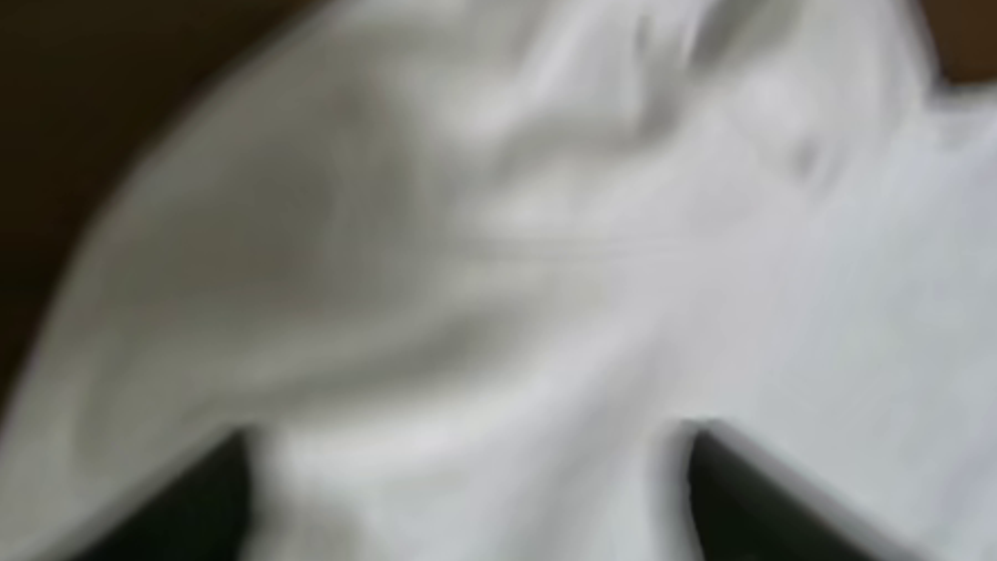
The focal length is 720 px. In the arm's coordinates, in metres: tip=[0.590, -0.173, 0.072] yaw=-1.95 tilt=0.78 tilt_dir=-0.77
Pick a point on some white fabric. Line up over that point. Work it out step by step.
White fabric: at (590, 200)
Going straight down, the gripper lands at: (352, 429)
Offset right in the image ≈ 0.060 m
Offset up in the image ≈ 0.057 m
Image right, in the arm's axes = (cos(yaw), sin(yaw)) = (cos(-1.95), sin(-1.95)) = (-0.370, -0.929)
Image up, in the arm's axes = (-sin(yaw), cos(yaw)) = (0.929, -0.370)
Move = offset right * image right + offset up * image up = 0.060 * (-0.370, -0.929) + 0.057 * (0.929, -0.370) = (0.031, -0.077) m
Target = tip + move = (0.590, -0.173) + (0.031, -0.077) = (0.621, -0.250) m
Length of the move = sqrt(0.031^2 + (-0.077)^2) = 0.083 m
Lined up to begin with (within 0.02 m)? 0.083 >= 0.02, so no
